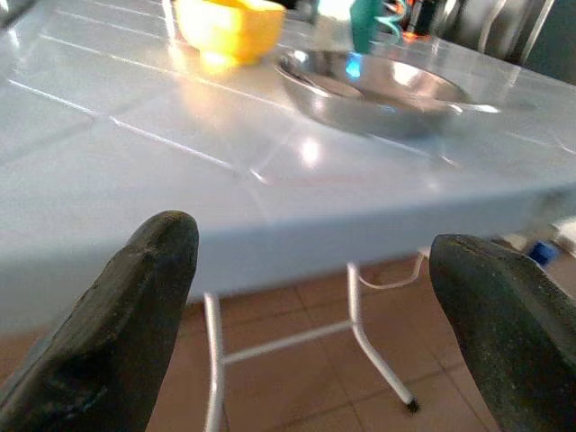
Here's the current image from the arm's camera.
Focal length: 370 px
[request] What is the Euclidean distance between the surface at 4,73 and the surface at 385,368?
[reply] 0.924m
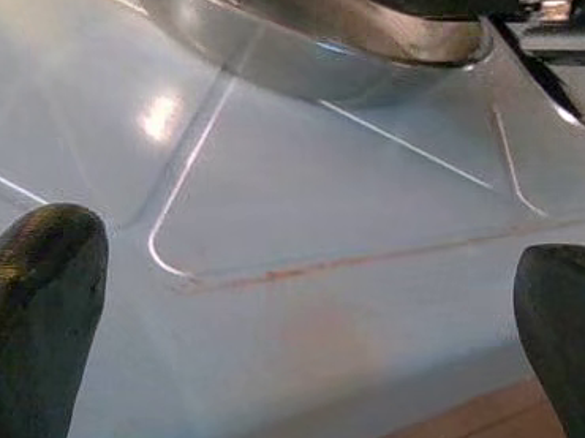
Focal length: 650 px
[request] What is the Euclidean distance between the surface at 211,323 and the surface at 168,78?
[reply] 0.097m
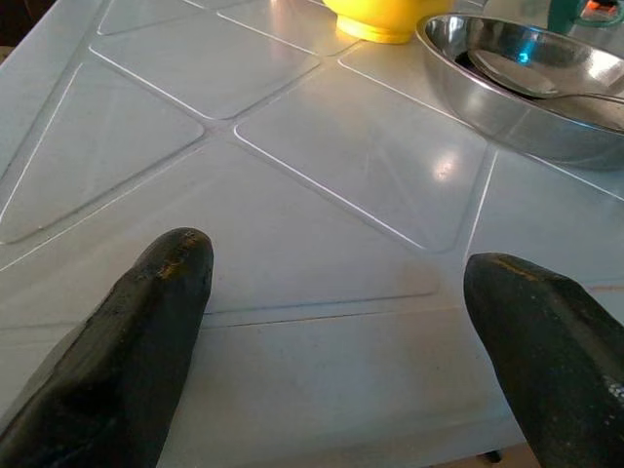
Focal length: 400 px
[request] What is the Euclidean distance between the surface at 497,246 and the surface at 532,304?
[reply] 0.075m
